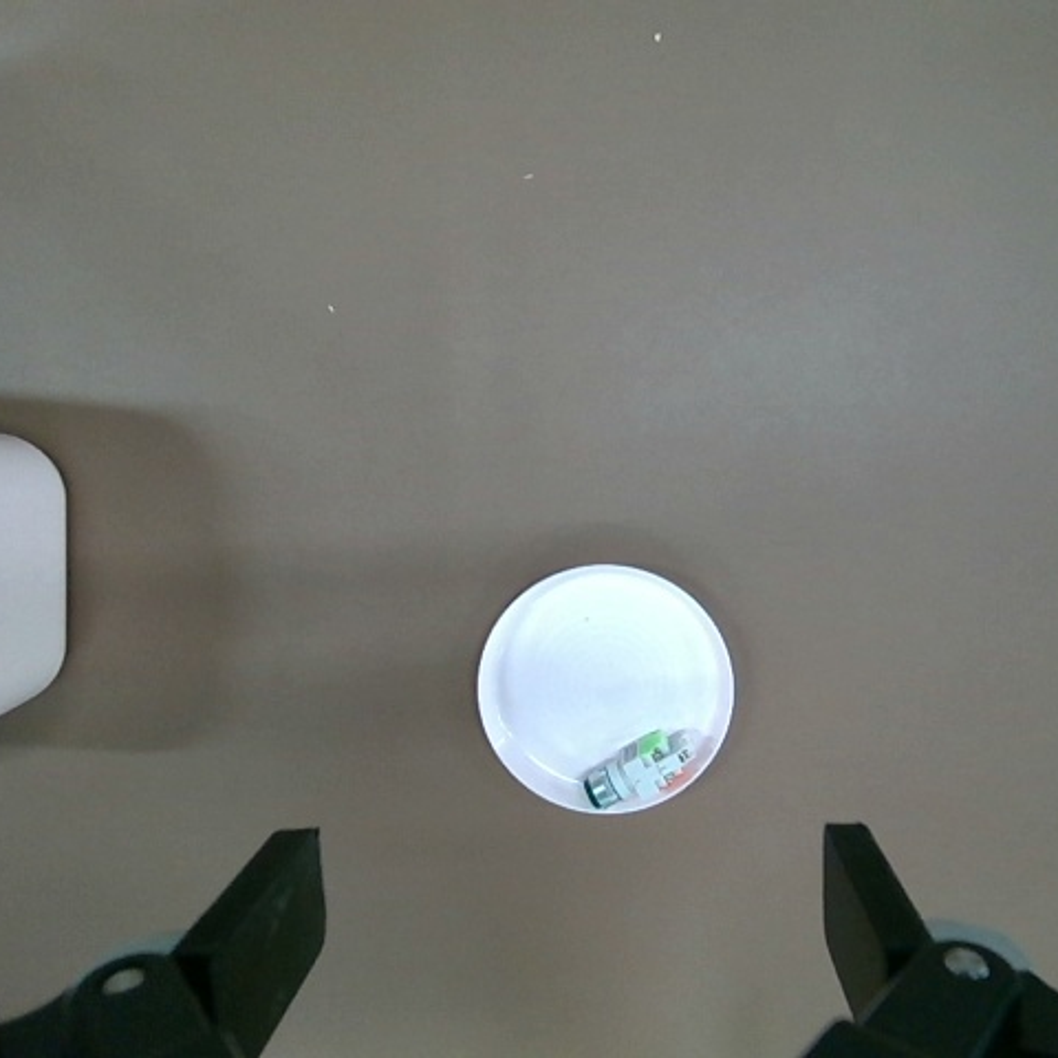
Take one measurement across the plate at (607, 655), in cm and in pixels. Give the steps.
Actual span ≈ 18.4 cm
Opposite edges: (479, 689), (732, 689)
Apparent span = 732 - 479 = 253 px
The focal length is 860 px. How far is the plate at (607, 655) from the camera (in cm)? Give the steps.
Depth = focal length · actual span / apparent span = 860 · 18.4 / 253 = 62.5 cm
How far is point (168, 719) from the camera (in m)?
0.64
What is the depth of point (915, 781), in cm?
63.6
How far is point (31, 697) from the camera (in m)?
0.64
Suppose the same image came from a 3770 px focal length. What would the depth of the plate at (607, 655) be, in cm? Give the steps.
Depth = focal length · actual span / apparent span = 3770 · 18.4 / 253 = 274.2 cm
